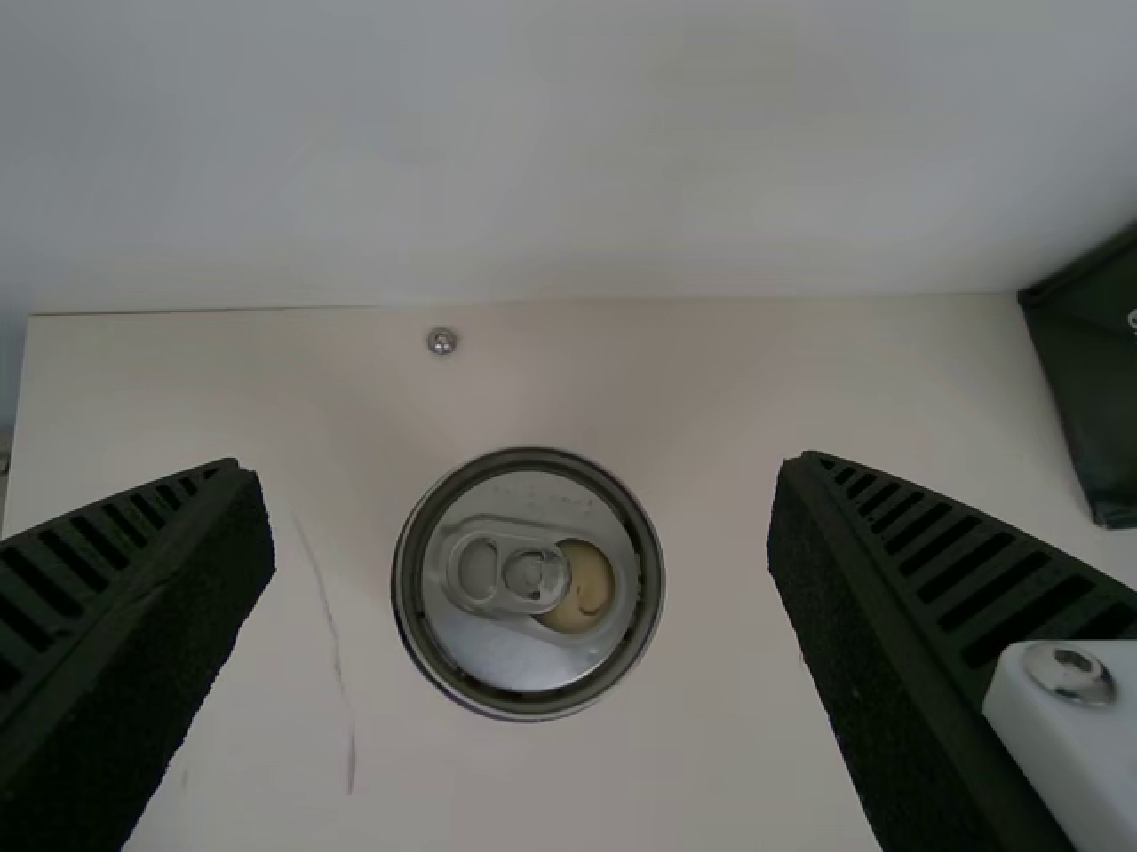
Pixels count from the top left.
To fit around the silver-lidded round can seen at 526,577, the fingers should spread 0.055 metres.
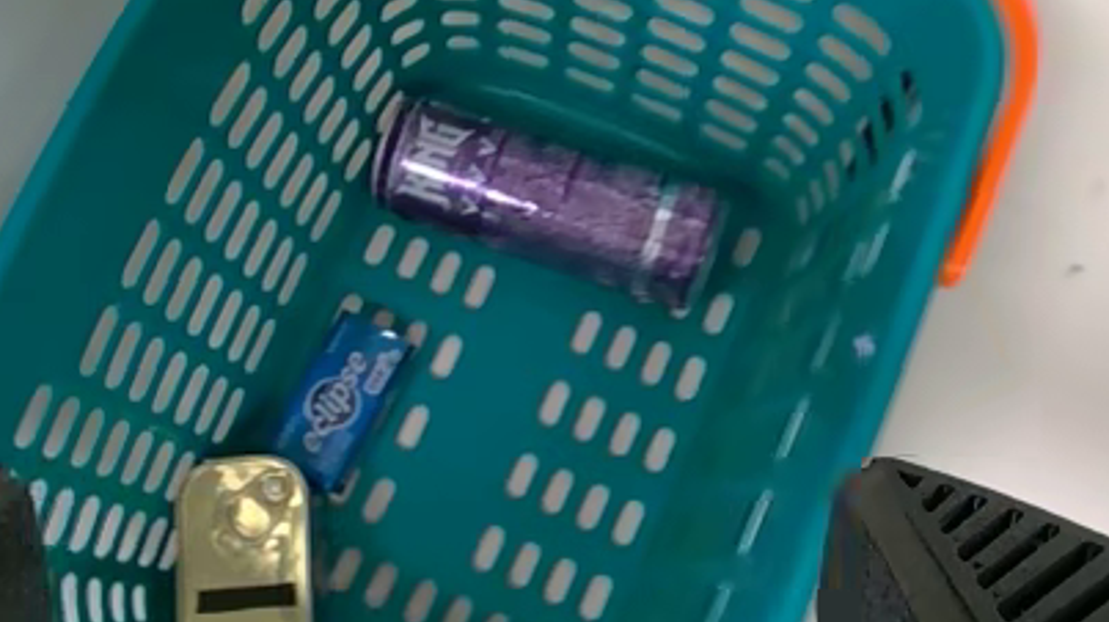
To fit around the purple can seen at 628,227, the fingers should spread 0.051 metres.
